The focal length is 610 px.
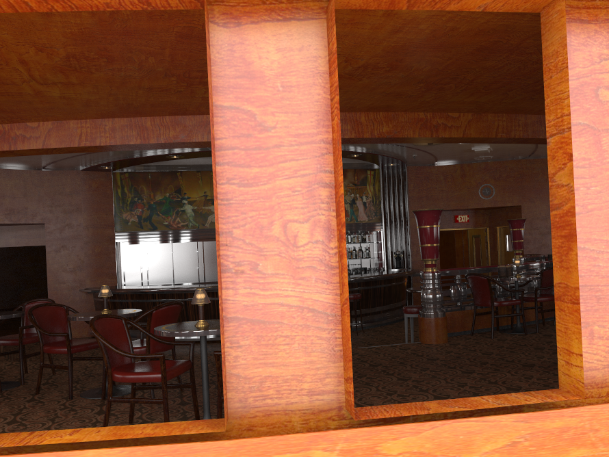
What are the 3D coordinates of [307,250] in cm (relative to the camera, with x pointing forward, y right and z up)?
(216, 1, -8)

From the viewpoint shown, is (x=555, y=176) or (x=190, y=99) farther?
(x=190, y=99)

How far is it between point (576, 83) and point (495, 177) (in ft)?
42.2

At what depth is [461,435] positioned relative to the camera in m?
1.98

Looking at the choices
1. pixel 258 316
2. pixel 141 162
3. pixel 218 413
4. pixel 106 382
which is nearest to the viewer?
pixel 258 316

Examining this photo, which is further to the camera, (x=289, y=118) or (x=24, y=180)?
(x=24, y=180)

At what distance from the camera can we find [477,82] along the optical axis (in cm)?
404

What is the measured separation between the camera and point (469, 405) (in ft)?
6.91

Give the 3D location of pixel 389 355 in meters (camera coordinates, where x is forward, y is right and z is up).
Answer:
(6.62, 0.93, -1.40)

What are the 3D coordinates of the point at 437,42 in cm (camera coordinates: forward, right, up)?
(322, 70, 98)

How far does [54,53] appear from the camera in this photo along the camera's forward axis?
10.3 feet

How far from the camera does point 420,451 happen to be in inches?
77.3

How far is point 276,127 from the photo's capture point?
7.12 feet

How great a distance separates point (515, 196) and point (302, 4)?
13.4 m

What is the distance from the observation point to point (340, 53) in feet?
10.9

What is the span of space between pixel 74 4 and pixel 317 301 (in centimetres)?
130

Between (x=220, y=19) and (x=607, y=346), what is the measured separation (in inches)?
74.9

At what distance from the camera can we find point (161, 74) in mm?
3570

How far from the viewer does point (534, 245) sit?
14.5m

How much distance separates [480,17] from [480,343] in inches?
197

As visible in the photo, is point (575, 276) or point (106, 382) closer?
point (575, 276)

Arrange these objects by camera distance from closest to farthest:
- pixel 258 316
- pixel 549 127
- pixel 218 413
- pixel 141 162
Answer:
pixel 258 316, pixel 549 127, pixel 218 413, pixel 141 162

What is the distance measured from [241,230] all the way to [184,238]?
11.9 m
